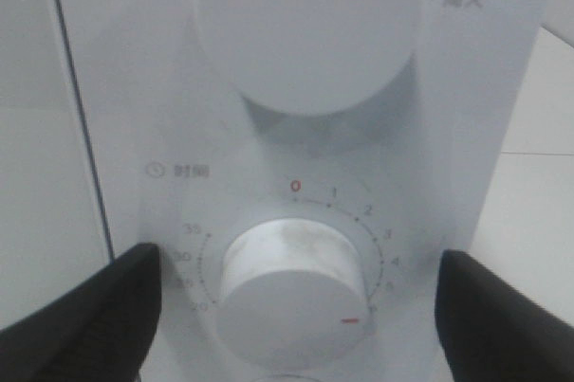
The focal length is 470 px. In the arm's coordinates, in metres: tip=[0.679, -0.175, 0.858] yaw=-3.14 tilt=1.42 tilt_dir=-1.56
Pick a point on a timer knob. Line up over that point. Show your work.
Timer knob: pixel (289, 287)
Where the gripper would land: (304, 279)
Gap right in the picture: about -0.003 m
Gap up in the picture: about -0.013 m
Picture right, in the arm's axes = (cos(yaw), sin(yaw)) = (cos(-3.14), sin(-3.14)) = (-1.000, -0.002)
Picture up, in the arm's axes = (-sin(yaw), cos(yaw)) = (0.002, -1.000)
Move = gap right * picture right + gap up * picture up = -0.003 * (-1.000, -0.002) + (-0.013) * (0.002, -1.000) = (0.003, 0.013) m
New position = tip + move = (0.679, -0.175) + (0.003, 0.013) = (0.682, -0.162) m
Length of the move = sqrt(0.003^2 + 0.013^2) = 0.013 m
Lined up to begin with (within 0.02 m)? 0.013 < 0.02, so yes
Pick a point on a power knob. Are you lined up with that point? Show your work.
Power knob: pixel (308, 22)
Where the gripper would land: (304, 279)
Gap right in the picture: about 0.000 m
Gap up in the picture: about -0.014 m (measured parallel to the ground, though from here the point appears above the landing spot)
Picture right, in the arm's axes = (cos(yaw), sin(yaw)) = (cos(-3.14), sin(-3.14)) = (-1.000, -0.002)
Picture up, in the arm's axes = (-sin(yaw), cos(yaw)) = (0.002, -1.000)
Move = gap right * picture right + gap up * picture up = 0.000 * (-1.000, -0.002) + (-0.014) * (0.002, -1.000) = (0.000, 0.014) m
New position = tip + move = (0.679, -0.175) + (0.000, 0.014) = (0.679, -0.161) m
Length of the move = sqrt(0.000^2 + 0.014^2) = 0.014 m
Lined up (within 0.02 m)? 0.014 < 0.02, so yes
